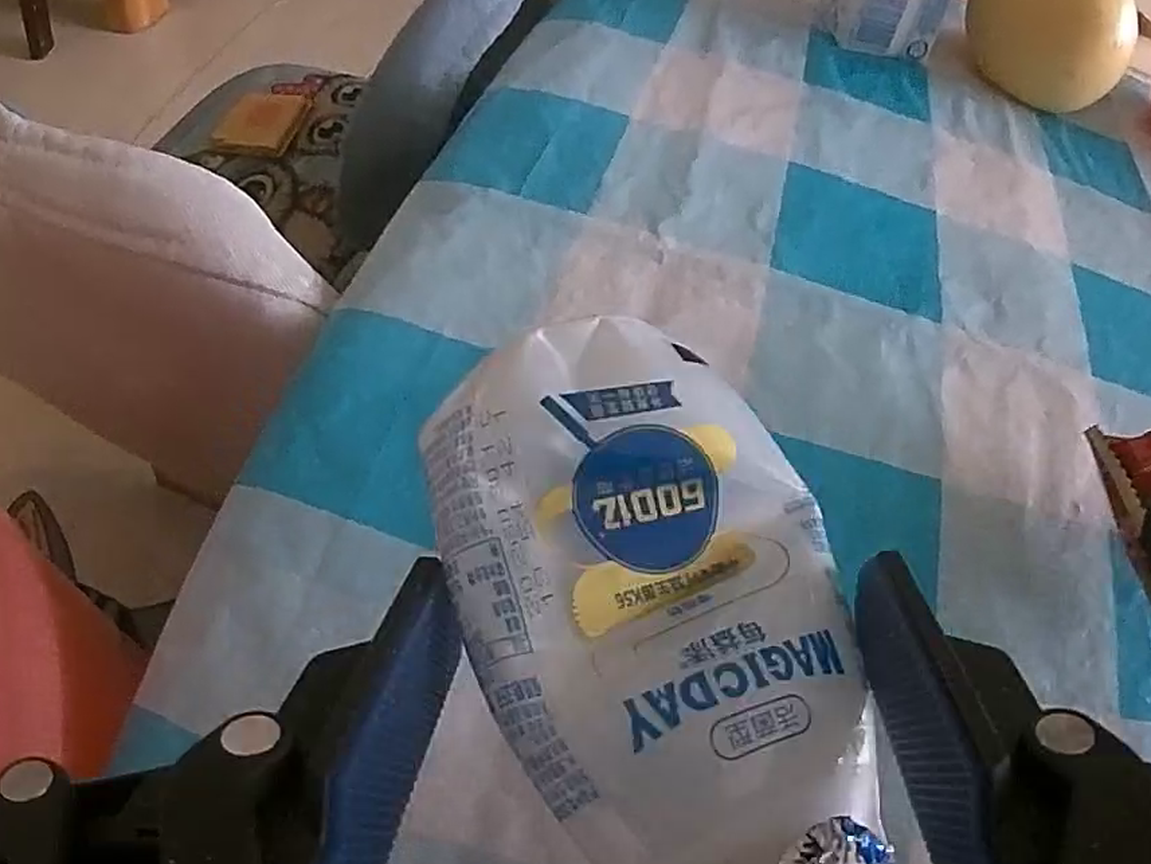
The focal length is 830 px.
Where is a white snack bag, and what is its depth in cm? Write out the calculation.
Location: (633, 617)
Opposite edges: (474, 675), (835, 573)
Apparent size = √((835 - 474)² + (675 - 573)²) = 375 px
Physical size ≈ 5.3 cm
Distance from the camera = focal length × physical size / apparent size = 830 × 5.3 / 375 = 11.7 cm
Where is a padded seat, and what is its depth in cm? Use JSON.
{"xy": [82, 241], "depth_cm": 20.0}
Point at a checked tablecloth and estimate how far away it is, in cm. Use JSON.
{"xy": [888, 241], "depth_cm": 25.8}
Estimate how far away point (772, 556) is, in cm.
11.4
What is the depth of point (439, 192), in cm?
23.6
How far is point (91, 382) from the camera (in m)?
0.236
